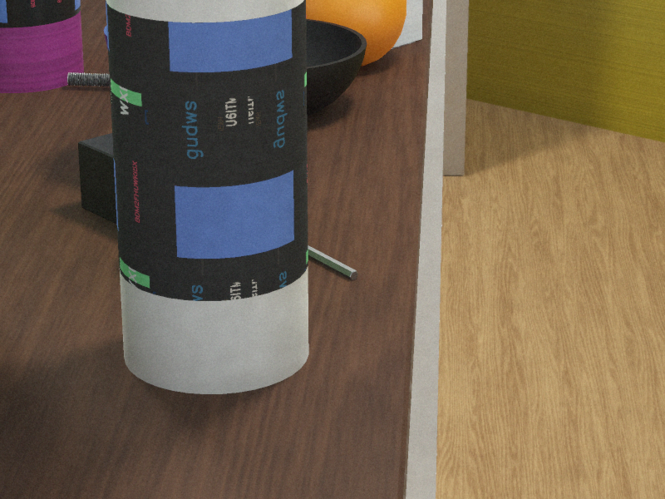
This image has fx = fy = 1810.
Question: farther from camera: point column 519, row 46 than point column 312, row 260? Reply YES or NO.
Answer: YES.

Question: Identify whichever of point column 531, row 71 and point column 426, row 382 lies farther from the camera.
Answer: Point column 531, row 71.

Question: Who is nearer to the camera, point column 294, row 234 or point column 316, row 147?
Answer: Point column 294, row 234.

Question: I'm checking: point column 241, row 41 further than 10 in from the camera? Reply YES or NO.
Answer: YES.

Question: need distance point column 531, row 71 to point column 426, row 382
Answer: 98.1 in.

